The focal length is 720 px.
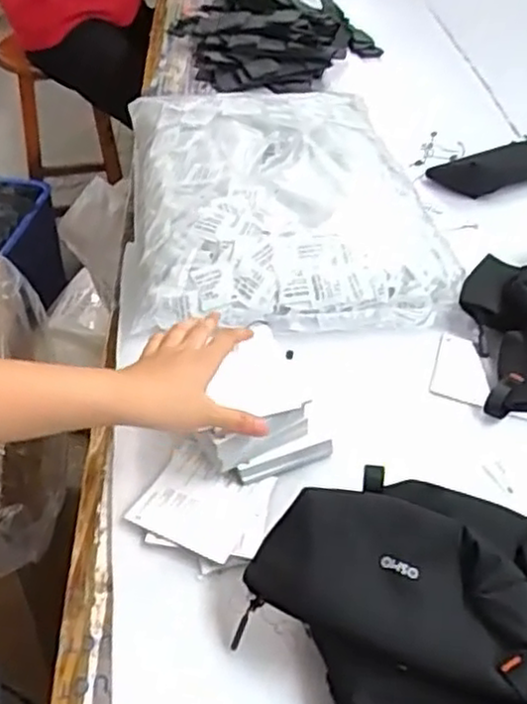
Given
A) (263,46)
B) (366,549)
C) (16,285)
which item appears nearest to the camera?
(366,549)

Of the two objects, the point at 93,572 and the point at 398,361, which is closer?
the point at 93,572

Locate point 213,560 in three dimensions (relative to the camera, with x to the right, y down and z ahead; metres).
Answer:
(-0.039, 0.162, 0.574)

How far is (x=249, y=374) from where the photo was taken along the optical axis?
0.665 metres

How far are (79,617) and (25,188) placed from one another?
1.482 meters

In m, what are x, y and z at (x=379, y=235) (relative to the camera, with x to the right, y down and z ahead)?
(0.128, -0.128, 0.789)

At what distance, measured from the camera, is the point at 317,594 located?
0.506 meters

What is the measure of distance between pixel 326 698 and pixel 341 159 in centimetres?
63.2

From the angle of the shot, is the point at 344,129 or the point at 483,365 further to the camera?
the point at 344,129

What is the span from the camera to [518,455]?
688 millimetres

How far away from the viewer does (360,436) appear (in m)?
0.691

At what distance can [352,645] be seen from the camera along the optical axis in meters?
0.491

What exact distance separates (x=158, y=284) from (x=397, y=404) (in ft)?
0.895

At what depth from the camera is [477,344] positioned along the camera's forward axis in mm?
799

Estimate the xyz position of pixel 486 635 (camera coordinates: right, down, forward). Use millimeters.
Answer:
(143, 180, 475)

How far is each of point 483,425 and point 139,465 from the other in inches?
13.24

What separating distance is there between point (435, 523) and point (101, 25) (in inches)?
59.34

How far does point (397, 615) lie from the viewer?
492mm

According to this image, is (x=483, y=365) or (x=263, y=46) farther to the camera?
(x=263, y=46)

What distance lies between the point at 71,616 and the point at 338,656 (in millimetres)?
200

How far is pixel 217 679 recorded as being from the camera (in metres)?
0.519

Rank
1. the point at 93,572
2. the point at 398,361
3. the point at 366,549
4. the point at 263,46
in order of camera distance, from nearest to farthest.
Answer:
the point at 366,549 → the point at 93,572 → the point at 398,361 → the point at 263,46

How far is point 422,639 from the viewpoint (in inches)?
19.00
